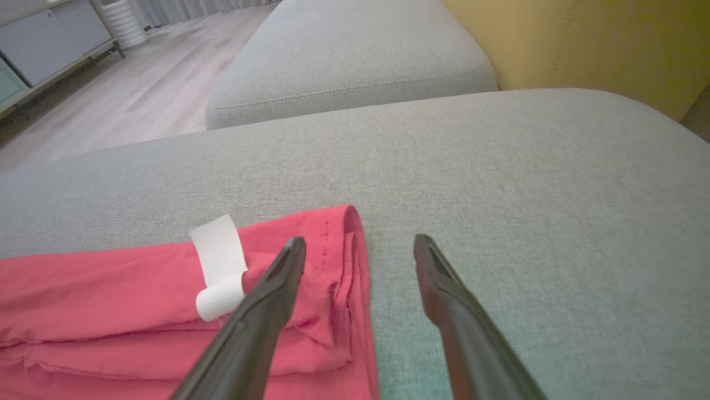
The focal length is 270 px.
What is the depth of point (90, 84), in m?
1.923
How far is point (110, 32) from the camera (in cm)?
212.0
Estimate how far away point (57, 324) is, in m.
0.155
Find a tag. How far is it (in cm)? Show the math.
Location: (219, 267)
Opposite edges: (202, 269), (246, 264)
Span in pixels = sqrt((246 - 202)^2 + (269 - 264)^2) = 44 px
Real span ≈ 2.5 cm
Depth = focal length * real span / span in pixels = 270 * 2.5 / 44 = 15.3 cm
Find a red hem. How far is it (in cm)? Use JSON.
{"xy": [338, 261], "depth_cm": 15.5}
